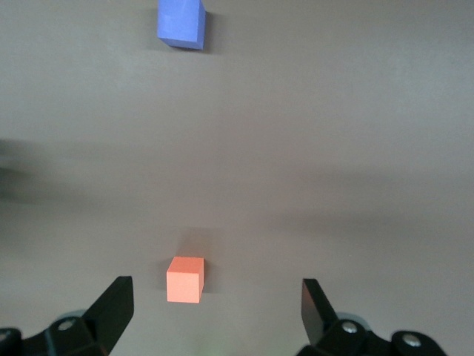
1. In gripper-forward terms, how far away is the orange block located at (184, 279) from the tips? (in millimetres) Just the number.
351
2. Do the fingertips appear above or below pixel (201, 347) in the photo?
above
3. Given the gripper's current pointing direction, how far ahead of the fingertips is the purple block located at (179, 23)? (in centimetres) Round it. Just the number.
28
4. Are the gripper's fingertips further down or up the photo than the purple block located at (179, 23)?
down
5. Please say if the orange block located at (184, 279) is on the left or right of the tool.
left
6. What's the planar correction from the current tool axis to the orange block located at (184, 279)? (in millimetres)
left: 86 and down: 168
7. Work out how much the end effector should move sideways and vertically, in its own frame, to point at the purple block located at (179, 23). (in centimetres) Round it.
left: 7 and up: 26
